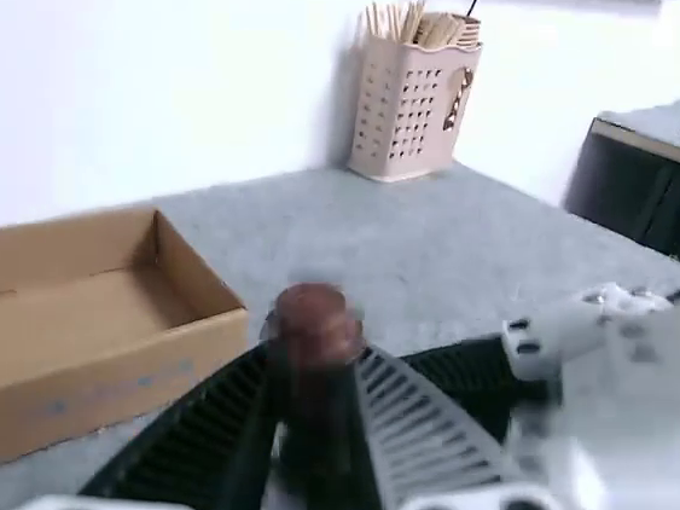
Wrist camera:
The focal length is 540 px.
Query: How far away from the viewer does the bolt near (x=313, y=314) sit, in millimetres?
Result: Somewhere near 118 mm.
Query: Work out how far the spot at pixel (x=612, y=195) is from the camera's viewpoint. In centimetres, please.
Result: That's 129.7 cm.
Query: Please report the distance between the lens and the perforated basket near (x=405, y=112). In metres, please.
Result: 0.653 m from the camera.
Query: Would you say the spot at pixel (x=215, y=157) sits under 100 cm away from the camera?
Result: yes
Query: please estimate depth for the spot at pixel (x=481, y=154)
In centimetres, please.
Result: Approximately 88.1 cm.
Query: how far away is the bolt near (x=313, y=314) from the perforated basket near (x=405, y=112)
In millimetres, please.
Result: Somewhere around 572 mm.
